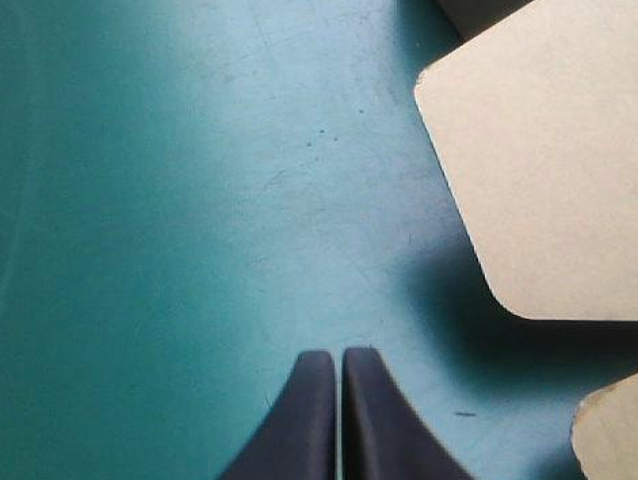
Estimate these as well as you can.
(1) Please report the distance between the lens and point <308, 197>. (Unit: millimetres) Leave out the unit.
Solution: 383
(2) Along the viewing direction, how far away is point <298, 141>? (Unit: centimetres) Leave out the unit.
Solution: 40.9
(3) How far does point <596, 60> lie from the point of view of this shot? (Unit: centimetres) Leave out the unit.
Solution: 31.6
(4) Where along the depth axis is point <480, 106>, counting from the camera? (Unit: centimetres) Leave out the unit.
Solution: 30.7
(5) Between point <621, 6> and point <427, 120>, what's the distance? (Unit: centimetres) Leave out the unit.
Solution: 11.7
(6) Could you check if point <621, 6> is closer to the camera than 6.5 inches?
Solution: No
